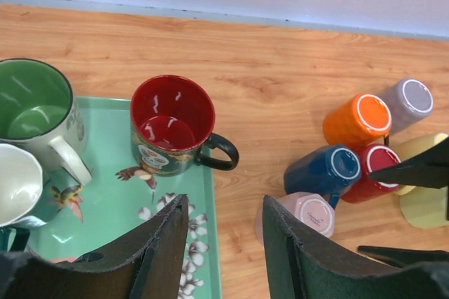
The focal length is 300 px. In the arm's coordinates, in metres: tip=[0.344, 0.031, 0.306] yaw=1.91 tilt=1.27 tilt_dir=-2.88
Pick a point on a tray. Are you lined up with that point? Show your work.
Tray: pixel (104, 208)
Spot straight below the gripper: (172, 250)
Offset right in the image ≈ -0.097 m
Offset up in the image ≈ 0.051 m
Image right, in the arm's axes = (cos(yaw), sin(yaw)) = (cos(1.91), sin(1.91)) = (-0.333, 0.943)
Image up, in the arm's axes = (-sin(yaw), cos(yaw)) = (-0.943, -0.333)
Move = offset right · image right + offset up · image up = -0.097 · (-0.333, 0.943) + 0.051 · (-0.943, -0.333) = (-0.016, -0.108) m
Goal = tip + move = (0.344, 0.031) + (-0.016, -0.108) = (0.328, -0.077) m
Length of the move = √((-0.016)² + (-0.108)²) = 0.109 m
Lined up (within 0.02 m)? 0.109 ≥ 0.02, so no
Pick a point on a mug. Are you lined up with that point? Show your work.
Mug: pixel (20, 107)
Spot straight below the gripper: (172, 250)
Offset right in the image ≈ -0.219 m
Offset up in the image ≈ 0.174 m
Image right, in the arm's axes = (cos(yaw), sin(yaw)) = (cos(1.91), sin(1.91)) = (-0.333, 0.943)
Image up, in the arm's axes = (-sin(yaw), cos(yaw)) = (-0.943, -0.333)
Move = offset right · image right + offset up · image up = -0.219 · (-0.333, 0.943) + 0.174 · (-0.943, -0.333) = (-0.091, -0.264) m
Goal = tip + move = (0.344, 0.031) + (-0.091, -0.264) = (0.253, -0.233) m
Length of the move = √((-0.091)² + (-0.264)²) = 0.279 m
Lined up (within 0.02 m)? 0.279 ≥ 0.02, so no
